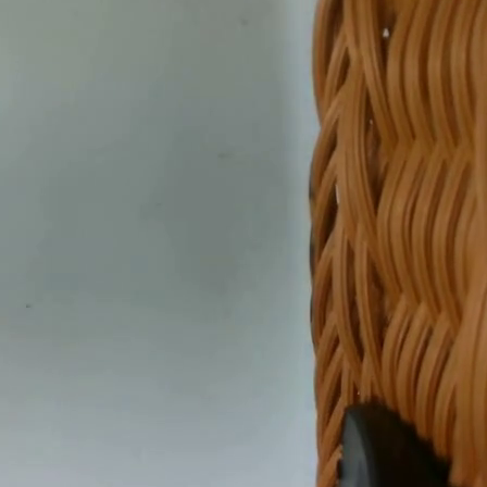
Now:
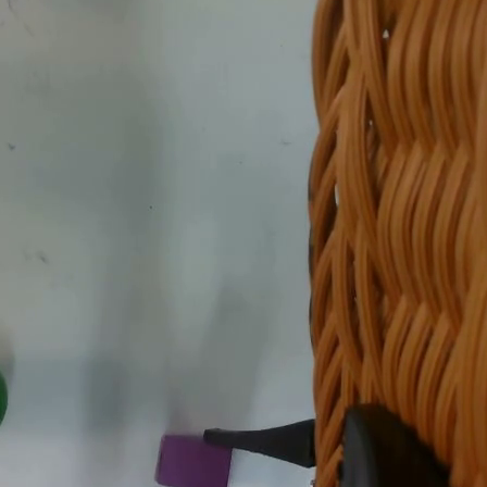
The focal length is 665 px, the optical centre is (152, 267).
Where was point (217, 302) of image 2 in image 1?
[154, 398]
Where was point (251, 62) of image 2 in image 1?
[156, 52]
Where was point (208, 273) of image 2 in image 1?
[133, 364]
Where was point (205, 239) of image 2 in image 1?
[122, 321]
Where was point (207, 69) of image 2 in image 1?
[85, 80]
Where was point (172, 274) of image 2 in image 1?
[77, 382]
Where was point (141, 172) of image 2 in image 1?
[4, 257]
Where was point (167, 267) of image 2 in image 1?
[69, 375]
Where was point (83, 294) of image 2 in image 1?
out of view
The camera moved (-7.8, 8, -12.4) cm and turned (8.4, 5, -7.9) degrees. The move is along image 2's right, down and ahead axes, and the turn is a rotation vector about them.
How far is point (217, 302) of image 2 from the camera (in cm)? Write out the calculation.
In image 1: (154, 398)
Lens distortion: small
Corrected for the turn = (154, 398) rotated by (-8.4, -5, 7.9) degrees = (69, 499)
Shift in y = 499 - 302 = 197 px
Pixels from centre = 499 - 267 = 232 px
Depth = (focal length · move down - pixels from centre · move ahead) / shift = (665 · 8 - 232 · (-12.4)) / 197 = (5320 - (-2876.8)) / 197 = 8196.8 / 197 = 41.6 cm
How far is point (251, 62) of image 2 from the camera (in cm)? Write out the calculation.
In image 1: (156, 52)
Lens distortion: small
Corrected for the turn = (156, 52) rotated by (-8.4, -5, 7.9) degrees = (121, 154)
Shift in x = 121 - 251 = -130 px
Pixels from centre = 121 - 152 = -31 px
Depth = (focal length · move right - pixels from centre · move ahead) / shift = (665 · (-7.8) - (-31) · (-12.4)) / (-130) = (-5187 - 384.4) / (-130) = -5571.4 / (-130) = 42.9 cm
